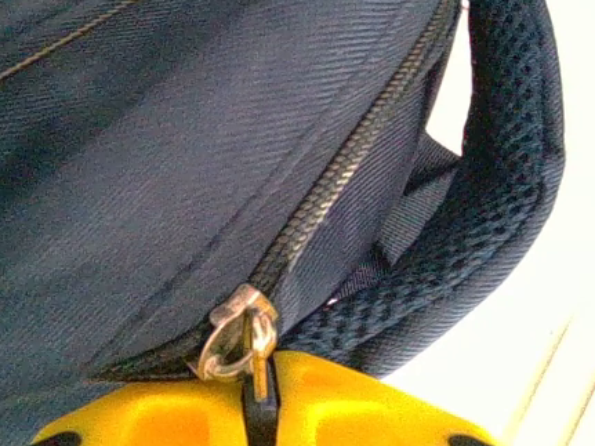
wrist camera: gripper needs up or down to point at the zipper track at pixel column 359, row 153?
A: down B: up

B: up

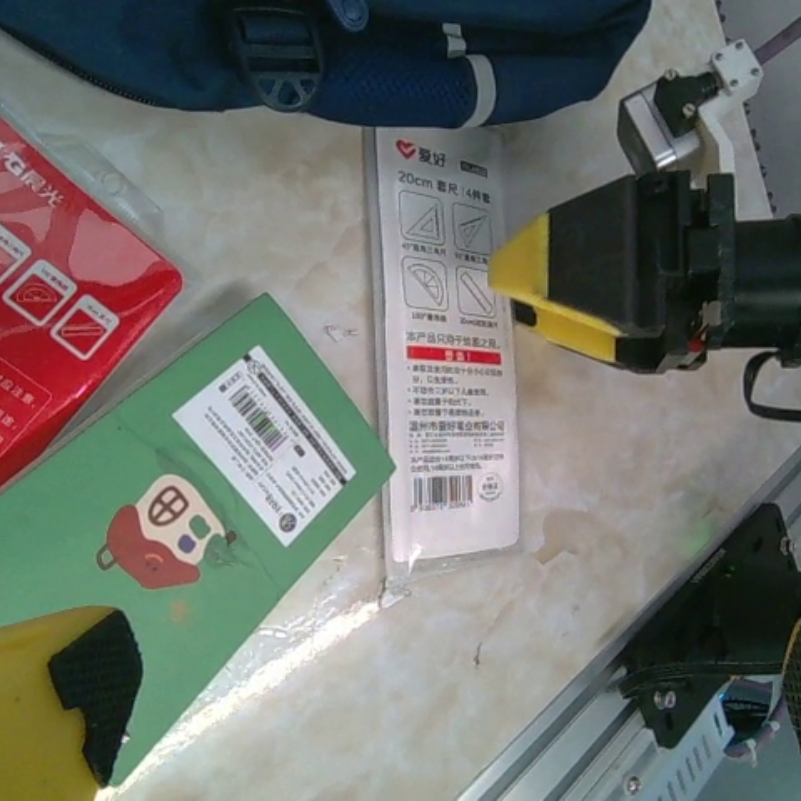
wrist camera: gripper needs up or down to point at the red packet at pixel column 24, row 286?
A: down B: up

B: up

